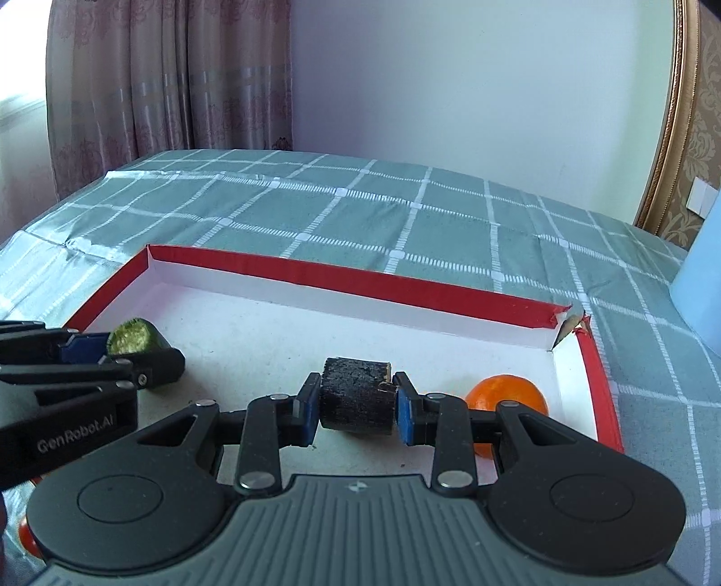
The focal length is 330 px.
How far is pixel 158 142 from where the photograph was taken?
731 millimetres

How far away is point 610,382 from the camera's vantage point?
0.606 ft

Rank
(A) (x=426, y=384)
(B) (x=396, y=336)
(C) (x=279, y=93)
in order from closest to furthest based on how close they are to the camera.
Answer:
(A) (x=426, y=384) < (B) (x=396, y=336) < (C) (x=279, y=93)

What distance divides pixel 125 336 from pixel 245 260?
98 millimetres

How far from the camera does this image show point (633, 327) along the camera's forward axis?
23.2 cm

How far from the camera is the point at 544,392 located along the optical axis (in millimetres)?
178

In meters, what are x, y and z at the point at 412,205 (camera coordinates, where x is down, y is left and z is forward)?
(-0.109, -0.064, 0.371)

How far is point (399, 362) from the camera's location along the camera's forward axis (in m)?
0.20

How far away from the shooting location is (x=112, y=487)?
0.04 meters

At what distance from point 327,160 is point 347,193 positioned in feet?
0.52

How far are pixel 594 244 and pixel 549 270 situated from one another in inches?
5.24

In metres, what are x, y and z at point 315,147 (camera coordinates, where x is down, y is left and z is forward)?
(-0.584, 0.157, 1.186)

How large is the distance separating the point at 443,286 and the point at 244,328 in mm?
130

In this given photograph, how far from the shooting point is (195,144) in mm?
879

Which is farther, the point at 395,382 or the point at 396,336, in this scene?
the point at 396,336

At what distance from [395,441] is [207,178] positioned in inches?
17.06

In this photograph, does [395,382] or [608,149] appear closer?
[395,382]

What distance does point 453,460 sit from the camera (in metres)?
0.06

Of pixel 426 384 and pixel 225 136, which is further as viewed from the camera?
pixel 225 136

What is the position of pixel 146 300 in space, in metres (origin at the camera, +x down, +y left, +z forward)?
(0.000, 0.163, 0.227)

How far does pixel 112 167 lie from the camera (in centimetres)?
71.1

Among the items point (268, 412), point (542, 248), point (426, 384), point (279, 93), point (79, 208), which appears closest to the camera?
point (268, 412)

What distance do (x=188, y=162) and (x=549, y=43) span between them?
0.93m
